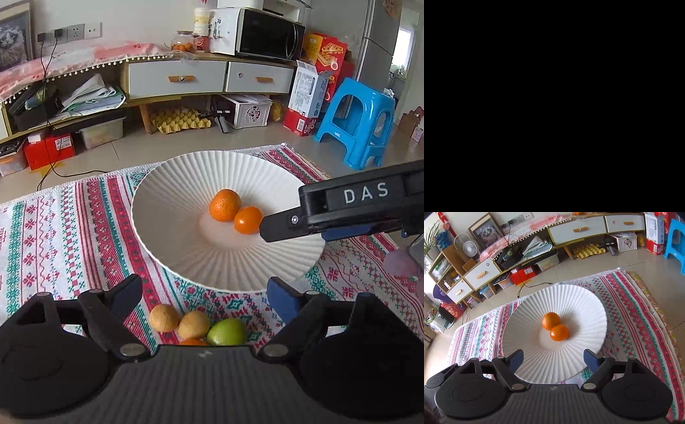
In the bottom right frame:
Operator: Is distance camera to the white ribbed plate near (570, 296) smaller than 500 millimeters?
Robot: Yes
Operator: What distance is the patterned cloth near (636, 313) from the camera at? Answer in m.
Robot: 0.203
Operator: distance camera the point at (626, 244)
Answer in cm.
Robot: 80.2
